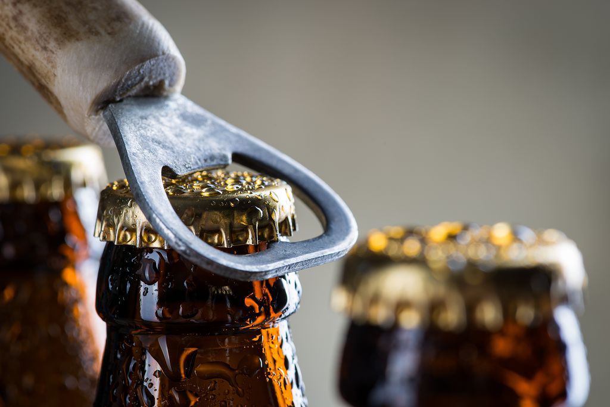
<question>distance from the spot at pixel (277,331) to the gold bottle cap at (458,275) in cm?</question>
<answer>5.4 cm.</answer>
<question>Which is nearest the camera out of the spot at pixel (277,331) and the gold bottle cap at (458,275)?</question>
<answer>The spot at pixel (277,331).</answer>
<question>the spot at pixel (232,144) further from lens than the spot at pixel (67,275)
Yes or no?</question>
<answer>No.</answer>
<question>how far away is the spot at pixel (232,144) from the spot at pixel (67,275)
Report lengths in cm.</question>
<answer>4.1 cm.</answer>
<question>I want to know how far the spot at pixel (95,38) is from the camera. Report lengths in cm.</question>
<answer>8.6 cm.</answer>
